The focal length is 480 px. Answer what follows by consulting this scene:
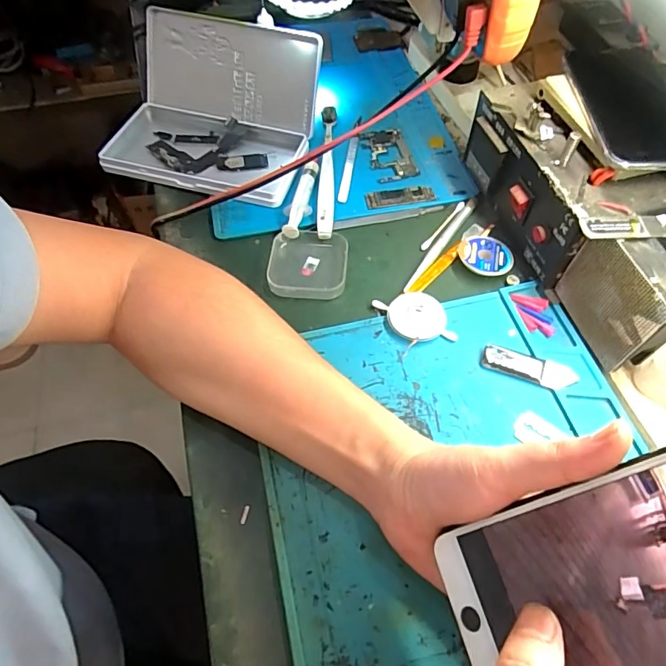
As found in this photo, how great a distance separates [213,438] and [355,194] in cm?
25.2

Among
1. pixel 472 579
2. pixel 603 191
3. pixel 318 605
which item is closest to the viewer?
pixel 472 579

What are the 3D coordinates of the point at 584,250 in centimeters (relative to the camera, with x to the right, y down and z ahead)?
(17.9, -5.9, 32.6)

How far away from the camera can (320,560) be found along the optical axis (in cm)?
28.5

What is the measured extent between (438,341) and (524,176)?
0.483ft

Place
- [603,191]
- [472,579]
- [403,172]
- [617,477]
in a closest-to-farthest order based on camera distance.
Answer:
[617,477], [472,579], [603,191], [403,172]

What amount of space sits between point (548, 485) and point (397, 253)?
0.248 meters

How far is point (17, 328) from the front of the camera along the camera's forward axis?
0.900 feet

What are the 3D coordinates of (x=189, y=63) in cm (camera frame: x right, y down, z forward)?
(-14.4, -27.4, 48.5)

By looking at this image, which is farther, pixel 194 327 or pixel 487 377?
pixel 487 377

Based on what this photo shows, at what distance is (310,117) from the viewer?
0.463 metres

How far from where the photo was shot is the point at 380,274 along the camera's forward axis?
0.397 metres

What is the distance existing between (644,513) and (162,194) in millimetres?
438

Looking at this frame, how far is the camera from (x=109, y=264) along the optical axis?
0.980 feet

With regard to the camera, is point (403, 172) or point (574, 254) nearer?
point (574, 254)

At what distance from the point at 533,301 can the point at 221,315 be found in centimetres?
24.1

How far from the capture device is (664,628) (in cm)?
17.2

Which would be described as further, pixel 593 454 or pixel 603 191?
pixel 603 191

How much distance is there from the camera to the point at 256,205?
437 mm

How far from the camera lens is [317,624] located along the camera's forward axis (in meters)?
0.268

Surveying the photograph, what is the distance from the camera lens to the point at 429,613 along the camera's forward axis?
0.881ft

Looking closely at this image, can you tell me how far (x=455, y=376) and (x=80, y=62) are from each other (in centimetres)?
99.4

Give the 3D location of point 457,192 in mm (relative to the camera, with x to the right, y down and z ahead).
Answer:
(119, -135, 443)
